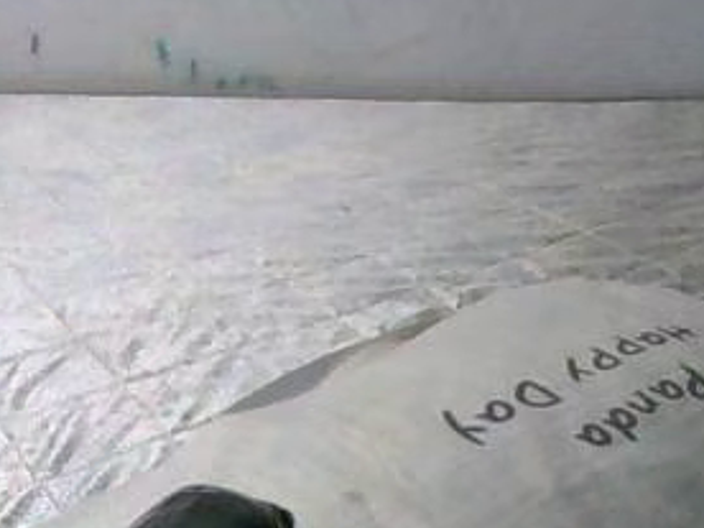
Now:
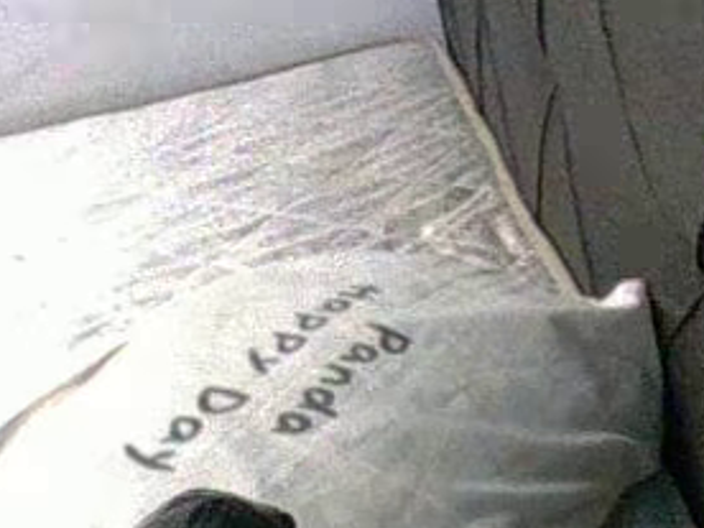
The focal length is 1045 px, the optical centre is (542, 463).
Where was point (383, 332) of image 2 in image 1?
[692, 376]
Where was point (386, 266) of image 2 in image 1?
[698, 313]
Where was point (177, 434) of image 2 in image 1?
[491, 414]
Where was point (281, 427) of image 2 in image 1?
[585, 435]
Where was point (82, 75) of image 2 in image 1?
[441, 62]
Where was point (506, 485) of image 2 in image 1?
out of view
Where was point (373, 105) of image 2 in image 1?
[696, 154]
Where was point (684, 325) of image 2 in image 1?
out of view
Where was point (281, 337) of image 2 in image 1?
[599, 354]
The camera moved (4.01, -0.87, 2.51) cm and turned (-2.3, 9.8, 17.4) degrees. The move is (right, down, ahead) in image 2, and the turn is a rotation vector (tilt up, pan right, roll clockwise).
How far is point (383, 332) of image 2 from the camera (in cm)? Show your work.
Same point in image 1: (692, 376)
Lens distortion: small
Corrected for the turn = (692, 376) rotated by (2.3, -9.8, -17.4) degrees = (476, 321)
Parallax in x = 476 - 383 = 93 px
Pixels from centre = 476 - 542 = -66 px
Depth = (focal length * move right - pixels from centre * move ahead) / parallax = (1045 * 4.01 - (-66) * 2.51) / 93 = (4190.45 - (-165.66)) / 93 = 4356.11 / 93 = 46.8 cm
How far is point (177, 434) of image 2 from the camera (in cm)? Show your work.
Same point in image 1: (491, 414)
Lens distortion: small
Corrected for the turn = (491, 414) rotated by (2.3, -9.8, -17.4) degrees = (292, 416)
Parallax in x = 292 - 177 = 115 px
Pixels from centre = 292 - 542 = -250 px
Depth = (focal length * move right - pixels from centre * move ahead) / parallax = (1045 * 4.01 - (-250) * 2.51) / 115 = (4190.45 - (-627.5)) / 115 = 4817.95 / 115 = 41.9 cm
